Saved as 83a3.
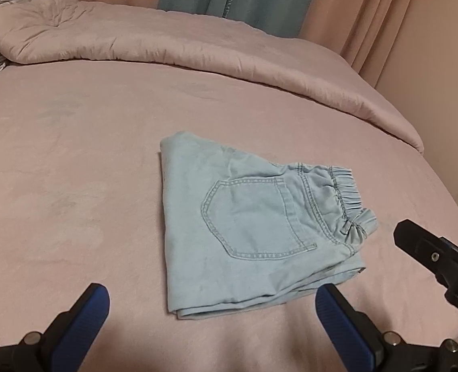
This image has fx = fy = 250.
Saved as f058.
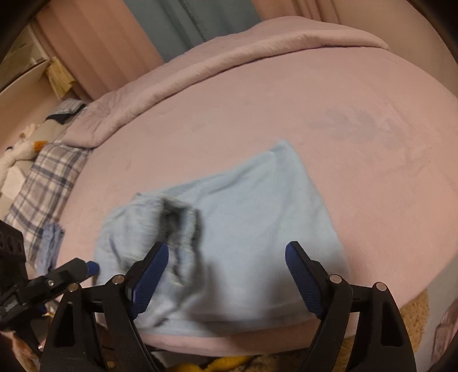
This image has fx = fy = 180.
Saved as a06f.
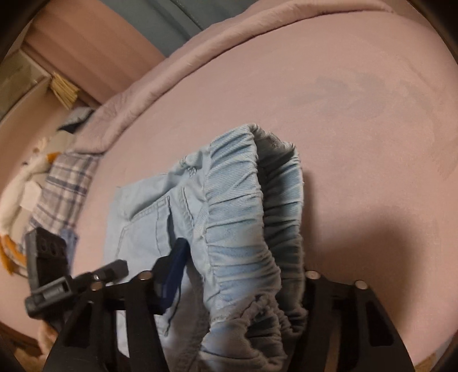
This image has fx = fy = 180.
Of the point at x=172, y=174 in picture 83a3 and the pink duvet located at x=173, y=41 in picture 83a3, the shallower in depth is the point at x=172, y=174 in picture 83a3.
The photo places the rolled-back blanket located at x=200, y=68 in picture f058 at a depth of 50.9 centimeters.
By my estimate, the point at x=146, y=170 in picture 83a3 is 30.3 centimeters from the camera.
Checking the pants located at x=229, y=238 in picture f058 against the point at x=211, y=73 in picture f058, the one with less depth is the pants located at x=229, y=238 in picture f058.
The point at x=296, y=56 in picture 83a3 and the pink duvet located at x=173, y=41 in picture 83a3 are 57.2 centimeters apart.
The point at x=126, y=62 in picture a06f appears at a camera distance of 94.5 centimeters.
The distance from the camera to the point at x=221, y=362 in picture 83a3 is 16.2 centimeters.
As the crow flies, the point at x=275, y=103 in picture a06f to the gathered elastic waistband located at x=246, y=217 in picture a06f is 15.8 centimeters.
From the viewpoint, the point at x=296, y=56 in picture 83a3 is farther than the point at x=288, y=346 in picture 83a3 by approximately 74.7 centimeters.
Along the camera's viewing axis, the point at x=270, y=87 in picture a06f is 19.4 centimeters out.
